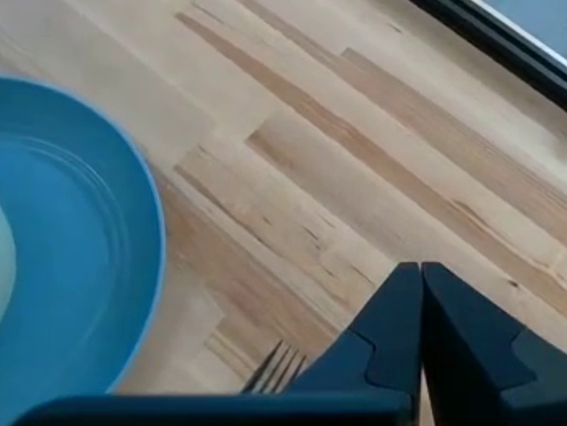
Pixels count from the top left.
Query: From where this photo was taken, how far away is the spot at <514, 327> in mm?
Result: Around 72 millimetres
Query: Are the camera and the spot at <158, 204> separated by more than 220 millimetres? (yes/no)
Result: Yes
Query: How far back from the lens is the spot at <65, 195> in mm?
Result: Around 370 millimetres
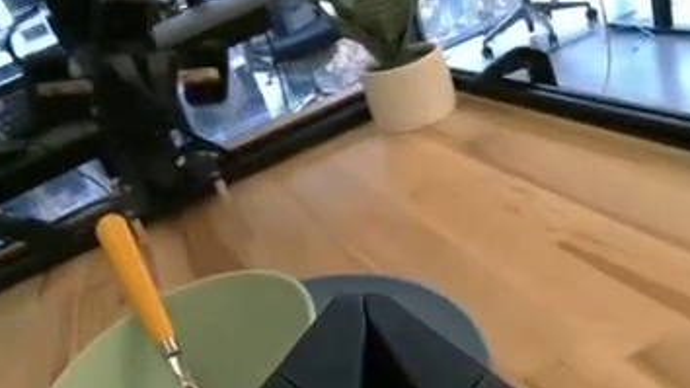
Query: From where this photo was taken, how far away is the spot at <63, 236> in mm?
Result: Around 719 millimetres
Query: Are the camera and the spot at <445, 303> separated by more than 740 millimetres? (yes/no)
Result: No
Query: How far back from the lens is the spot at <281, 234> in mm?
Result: Around 595 millimetres
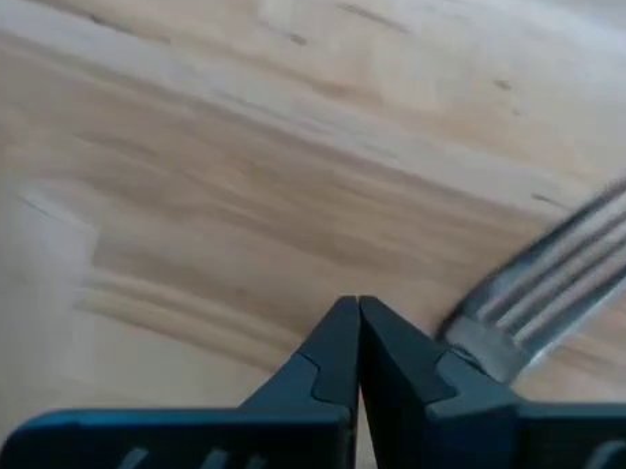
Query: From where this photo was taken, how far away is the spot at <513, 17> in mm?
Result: Around 126 millimetres
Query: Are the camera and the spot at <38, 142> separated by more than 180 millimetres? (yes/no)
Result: No
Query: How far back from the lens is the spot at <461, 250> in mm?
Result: Around 122 millimetres
